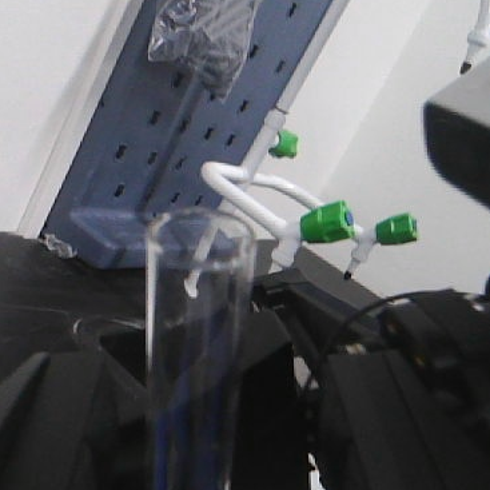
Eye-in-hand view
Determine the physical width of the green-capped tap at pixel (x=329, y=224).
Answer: 5.3 centimeters.
